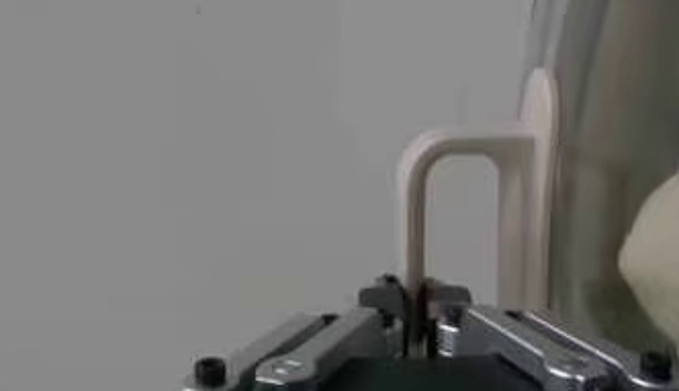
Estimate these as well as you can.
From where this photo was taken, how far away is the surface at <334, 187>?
approximately 21.4 in
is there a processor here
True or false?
false
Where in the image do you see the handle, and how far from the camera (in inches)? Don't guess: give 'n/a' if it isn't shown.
<453, 191>, 21.3 in
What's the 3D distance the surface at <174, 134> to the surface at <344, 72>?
approximately 5.7 in
